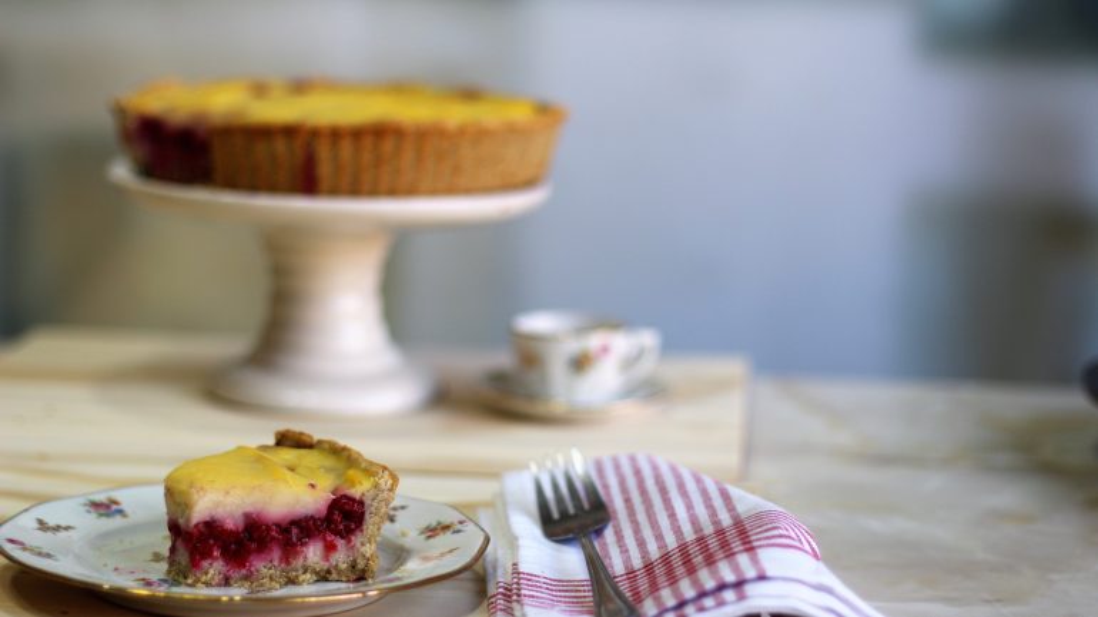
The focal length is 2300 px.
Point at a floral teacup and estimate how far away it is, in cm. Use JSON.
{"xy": [581, 355], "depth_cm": 135.3}
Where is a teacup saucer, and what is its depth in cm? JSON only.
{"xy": [562, 408], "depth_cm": 133.9}
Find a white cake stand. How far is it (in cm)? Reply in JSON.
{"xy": [325, 288], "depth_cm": 138.0}
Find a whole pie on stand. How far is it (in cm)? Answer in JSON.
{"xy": [332, 208], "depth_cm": 129.3}
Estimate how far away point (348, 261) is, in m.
1.381
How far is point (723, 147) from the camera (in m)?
1.787
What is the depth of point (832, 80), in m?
1.762
